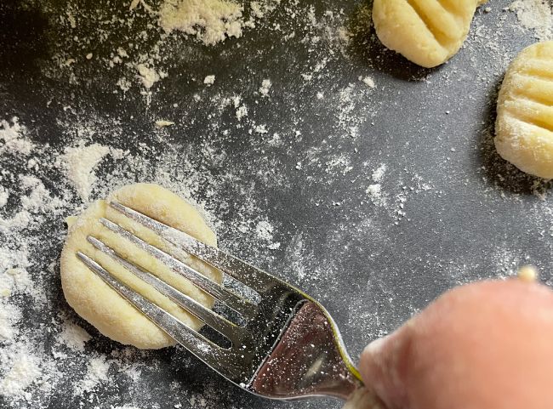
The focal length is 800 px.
Query: Determine the length of the fork tine @ (202, 251). Roughly is fine.
Result: 5 cm.
Query: how far is the fork tine @ (202, 251) from the fork @ (255, 337) in real life
Roughly is fine.
Result: 3 cm.
Query: Give your best guess for how wide the fork @ (255, 337) is. Roughly is fine.
Result: 3 cm.
Query: What's the actual width across the dough ball @ (106, 298)? Roughly is fine.
Result: 4 cm.
